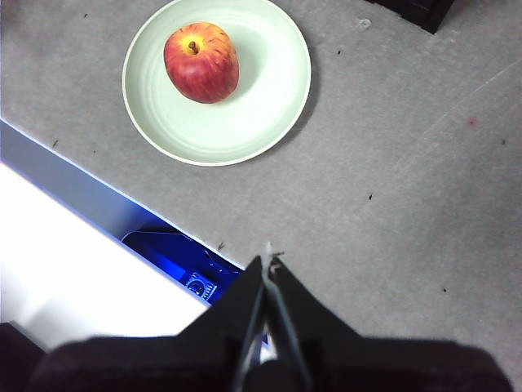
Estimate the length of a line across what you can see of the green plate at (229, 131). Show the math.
True size ≈ 19.6 cm
Opposite edges: (122, 82), (309, 82)
Size in pixels = 309 - 122 = 187 px
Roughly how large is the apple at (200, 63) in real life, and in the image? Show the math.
True size ≈ 6.9 cm
Opposite edges: (166, 71), (236, 55)
Size in pixels = √((236 - 166)² + (71 - 55)²) = 72 px
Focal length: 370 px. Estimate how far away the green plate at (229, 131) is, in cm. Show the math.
Depth = focal length × true size / size in pixels = 370 × 19.6 / 187 = 38.8 cm
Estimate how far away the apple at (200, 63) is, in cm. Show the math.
Depth = focal length × true size / size in pixels = 370 × 6.9 / 72 = 35.5 cm
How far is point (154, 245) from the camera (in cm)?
96.4
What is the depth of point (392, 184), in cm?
37.9
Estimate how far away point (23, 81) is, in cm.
42.3
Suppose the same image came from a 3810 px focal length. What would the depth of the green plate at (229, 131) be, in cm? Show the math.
Depth = focal length × true size / size in pixels = 3810 × 19.6 / 187 = 399.3 cm
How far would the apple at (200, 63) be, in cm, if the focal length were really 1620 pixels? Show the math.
Depth = focal length × true size / size in pixels = 1620 × 6.9 / 72 = 155.2 cm
